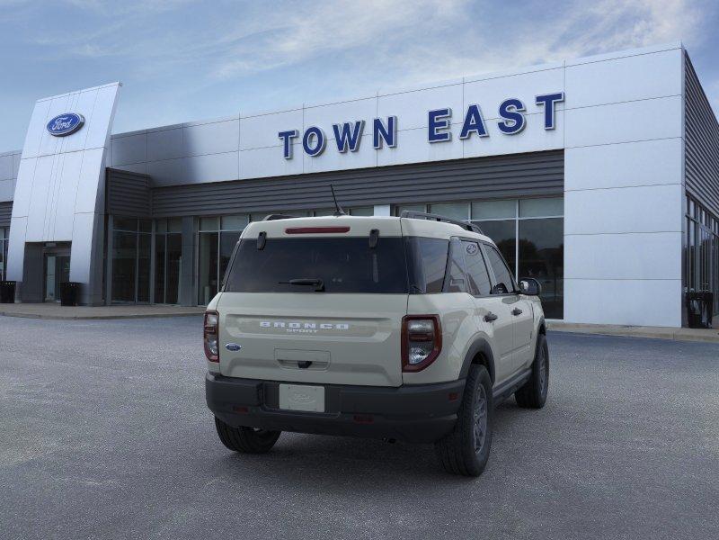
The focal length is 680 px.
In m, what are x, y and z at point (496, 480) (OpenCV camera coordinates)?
(0.97, 1.48, 4.79)

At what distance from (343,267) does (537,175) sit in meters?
15.5

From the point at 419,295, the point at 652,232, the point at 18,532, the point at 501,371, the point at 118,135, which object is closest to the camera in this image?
the point at 18,532

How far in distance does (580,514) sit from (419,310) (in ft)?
5.14

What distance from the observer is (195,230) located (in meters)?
26.7

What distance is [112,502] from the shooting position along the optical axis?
14.1 feet

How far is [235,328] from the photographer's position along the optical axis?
4824mm

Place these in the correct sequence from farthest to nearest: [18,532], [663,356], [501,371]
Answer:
[663,356] > [501,371] > [18,532]

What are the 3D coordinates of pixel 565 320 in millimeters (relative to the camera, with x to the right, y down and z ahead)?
(5668, 1395, 18656)

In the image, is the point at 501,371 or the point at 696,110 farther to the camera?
the point at 696,110

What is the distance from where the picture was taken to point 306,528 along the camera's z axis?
3.87 metres

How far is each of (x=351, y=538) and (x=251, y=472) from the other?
1432 mm

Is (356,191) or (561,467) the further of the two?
(356,191)

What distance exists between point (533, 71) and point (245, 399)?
1663 cm

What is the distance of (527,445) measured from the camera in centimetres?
577

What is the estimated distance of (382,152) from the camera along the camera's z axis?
853 inches

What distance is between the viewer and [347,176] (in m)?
22.6

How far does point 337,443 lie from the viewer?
5.80 metres

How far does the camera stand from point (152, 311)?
2209cm

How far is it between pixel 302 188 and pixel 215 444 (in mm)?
18436

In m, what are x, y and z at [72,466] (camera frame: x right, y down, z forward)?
(-2.15, 1.47, 5.07)

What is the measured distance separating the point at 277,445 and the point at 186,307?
69.3 feet

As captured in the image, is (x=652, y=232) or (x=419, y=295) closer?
(x=419, y=295)
